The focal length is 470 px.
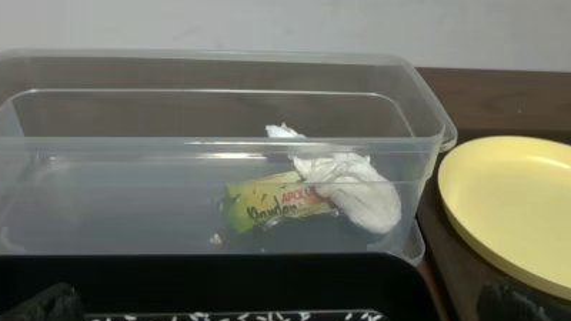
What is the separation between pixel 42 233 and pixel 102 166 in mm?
74

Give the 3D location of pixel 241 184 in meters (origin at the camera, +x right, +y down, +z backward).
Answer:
(-0.026, 0.014, -0.278)

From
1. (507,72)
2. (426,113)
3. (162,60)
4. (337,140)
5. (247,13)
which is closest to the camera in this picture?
(337,140)

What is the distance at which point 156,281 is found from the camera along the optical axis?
0.266 meters

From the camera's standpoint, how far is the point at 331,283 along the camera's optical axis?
275 millimetres

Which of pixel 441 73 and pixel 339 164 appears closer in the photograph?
pixel 339 164

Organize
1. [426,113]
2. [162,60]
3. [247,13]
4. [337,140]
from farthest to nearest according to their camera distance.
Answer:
[247,13] → [162,60] → [426,113] → [337,140]

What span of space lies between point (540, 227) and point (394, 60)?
0.168 m

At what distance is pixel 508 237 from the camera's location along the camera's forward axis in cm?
34.4

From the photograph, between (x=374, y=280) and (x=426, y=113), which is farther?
(x=426, y=113)

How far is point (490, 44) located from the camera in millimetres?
595

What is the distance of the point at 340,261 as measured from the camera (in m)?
0.269

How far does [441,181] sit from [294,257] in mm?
167

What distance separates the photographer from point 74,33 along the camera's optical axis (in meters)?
0.568

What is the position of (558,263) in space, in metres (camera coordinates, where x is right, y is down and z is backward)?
(0.190, 0.071, -0.327)

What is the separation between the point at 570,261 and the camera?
1.074ft

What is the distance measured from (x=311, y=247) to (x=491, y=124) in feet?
0.932

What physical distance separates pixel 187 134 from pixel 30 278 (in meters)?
0.171

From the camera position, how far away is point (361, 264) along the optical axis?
270 mm

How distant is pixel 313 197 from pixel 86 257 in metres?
0.135

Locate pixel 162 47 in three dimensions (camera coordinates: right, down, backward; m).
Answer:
(-0.157, -0.143, -0.581)

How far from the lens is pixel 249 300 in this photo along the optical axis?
0.276 meters

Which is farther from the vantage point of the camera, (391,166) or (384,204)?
(384,204)
